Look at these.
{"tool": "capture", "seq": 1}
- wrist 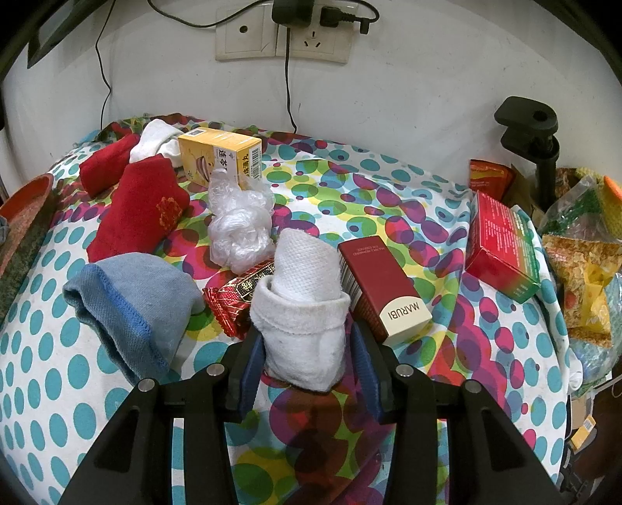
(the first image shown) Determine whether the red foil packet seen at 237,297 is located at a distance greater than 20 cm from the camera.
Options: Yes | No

No

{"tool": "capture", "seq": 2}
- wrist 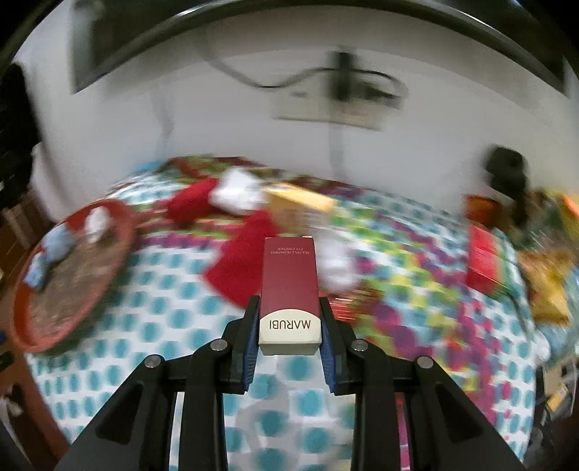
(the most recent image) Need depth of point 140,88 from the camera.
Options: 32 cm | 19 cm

32 cm

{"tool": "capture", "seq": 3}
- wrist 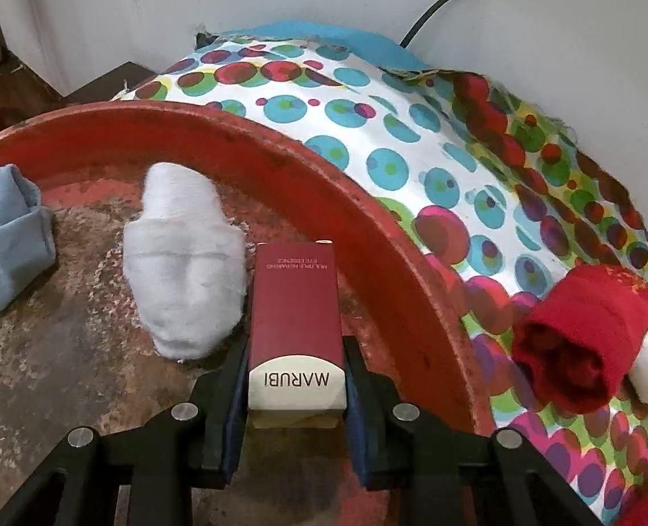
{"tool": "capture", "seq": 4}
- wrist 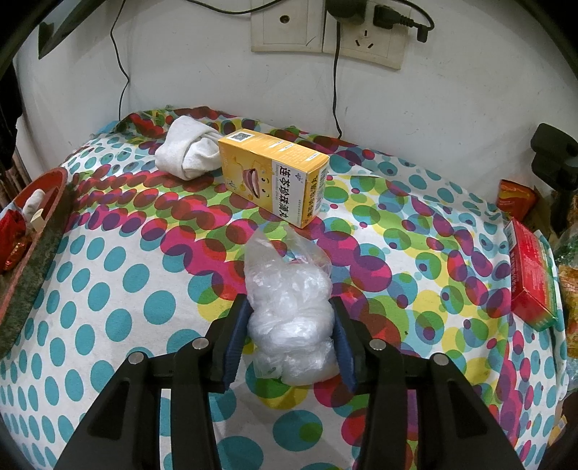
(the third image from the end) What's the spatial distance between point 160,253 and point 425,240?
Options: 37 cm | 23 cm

37 cm

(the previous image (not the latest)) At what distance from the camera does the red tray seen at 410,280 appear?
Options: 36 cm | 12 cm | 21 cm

12 cm

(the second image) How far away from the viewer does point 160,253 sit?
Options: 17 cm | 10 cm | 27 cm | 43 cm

27 cm

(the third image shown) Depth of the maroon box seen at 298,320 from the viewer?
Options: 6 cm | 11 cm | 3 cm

11 cm

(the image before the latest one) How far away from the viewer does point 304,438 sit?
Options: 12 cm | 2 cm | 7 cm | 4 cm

12 cm

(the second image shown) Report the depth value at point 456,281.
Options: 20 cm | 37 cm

20 cm

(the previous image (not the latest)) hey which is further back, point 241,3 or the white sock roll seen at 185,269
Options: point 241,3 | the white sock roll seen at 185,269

point 241,3

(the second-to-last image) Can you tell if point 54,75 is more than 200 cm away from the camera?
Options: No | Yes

No

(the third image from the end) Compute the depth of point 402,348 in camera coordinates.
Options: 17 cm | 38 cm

17 cm

